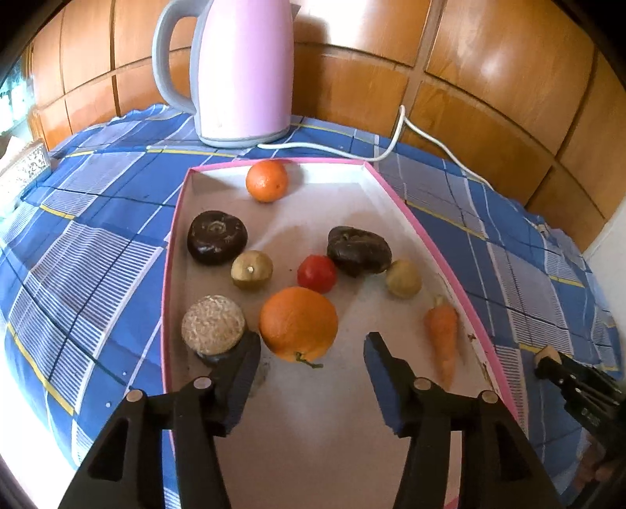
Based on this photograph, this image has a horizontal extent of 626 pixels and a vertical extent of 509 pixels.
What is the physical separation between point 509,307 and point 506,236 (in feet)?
0.511

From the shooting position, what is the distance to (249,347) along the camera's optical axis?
9.8 centimetres

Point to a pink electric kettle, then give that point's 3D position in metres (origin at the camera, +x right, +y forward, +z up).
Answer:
(245, 71), at (-0.079, 0.204, 0.241)

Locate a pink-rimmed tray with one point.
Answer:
(427, 239)

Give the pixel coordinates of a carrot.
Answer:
(444,333)

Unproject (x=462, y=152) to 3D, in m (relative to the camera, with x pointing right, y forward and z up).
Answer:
(0.311, 0.376, 0.247)

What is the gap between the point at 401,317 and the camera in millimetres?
161

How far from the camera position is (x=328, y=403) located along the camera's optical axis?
121 millimetres

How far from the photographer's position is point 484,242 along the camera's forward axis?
0.258 m

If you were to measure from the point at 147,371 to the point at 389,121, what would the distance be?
0.507m

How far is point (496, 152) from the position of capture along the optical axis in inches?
13.56

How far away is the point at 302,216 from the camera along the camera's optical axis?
0.686ft

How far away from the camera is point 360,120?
1.286 ft

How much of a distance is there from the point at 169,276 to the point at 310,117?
1.302 feet

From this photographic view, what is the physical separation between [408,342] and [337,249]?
0.080 m

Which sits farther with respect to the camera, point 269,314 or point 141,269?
point 141,269

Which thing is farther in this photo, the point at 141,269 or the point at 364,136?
the point at 364,136

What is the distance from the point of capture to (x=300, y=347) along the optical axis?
10.6 cm

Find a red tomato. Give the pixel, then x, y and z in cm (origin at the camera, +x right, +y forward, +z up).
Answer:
(317, 273), at (0.4, 14.8, 0.0)

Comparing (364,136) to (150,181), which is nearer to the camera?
(150,181)

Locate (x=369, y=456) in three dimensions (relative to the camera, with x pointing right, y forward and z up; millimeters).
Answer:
(32, 103, -103)
